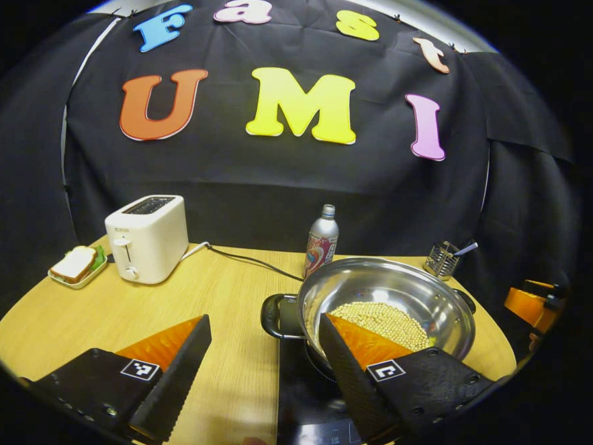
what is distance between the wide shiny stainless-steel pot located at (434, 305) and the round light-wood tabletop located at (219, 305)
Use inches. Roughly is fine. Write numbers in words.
fifteen inches
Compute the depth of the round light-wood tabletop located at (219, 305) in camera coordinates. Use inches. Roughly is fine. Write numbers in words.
fourteen inches
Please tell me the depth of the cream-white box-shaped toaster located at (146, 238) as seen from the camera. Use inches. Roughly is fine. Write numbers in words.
thirteen inches
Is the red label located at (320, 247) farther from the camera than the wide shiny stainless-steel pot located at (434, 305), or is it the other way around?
the red label
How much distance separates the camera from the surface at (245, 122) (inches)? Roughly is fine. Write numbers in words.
twenty-three inches
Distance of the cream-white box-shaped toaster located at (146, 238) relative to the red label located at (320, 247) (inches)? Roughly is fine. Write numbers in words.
thirteen inches
